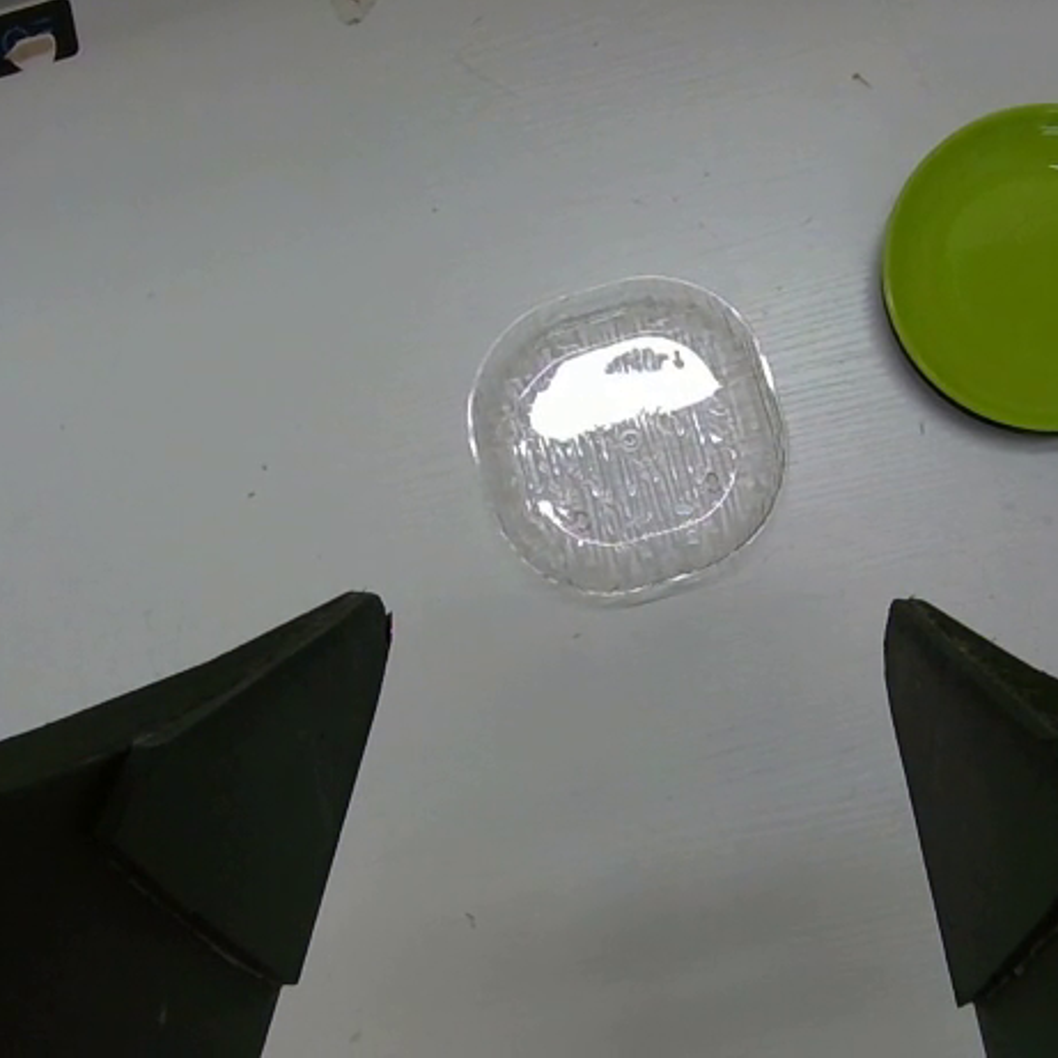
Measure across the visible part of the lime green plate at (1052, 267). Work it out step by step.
Physical size ≈ 15.3 cm
Edge pixels: (1052, 104), (1052, 432)
Apparent size = 432 − 104 = 328 px
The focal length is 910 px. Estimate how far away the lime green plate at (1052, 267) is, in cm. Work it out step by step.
Depth = focal length × physical size ÷ apparent size = 910 × 15.3 ÷ 328 = 42.4 cm
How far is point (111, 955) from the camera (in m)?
0.08
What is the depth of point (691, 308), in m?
0.44
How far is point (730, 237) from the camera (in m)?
0.44
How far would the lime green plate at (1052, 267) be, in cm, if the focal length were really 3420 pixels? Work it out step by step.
Depth = focal length × physical size ÷ apparent size = 3420 × 15.3 ÷ 328 = 159.5 cm
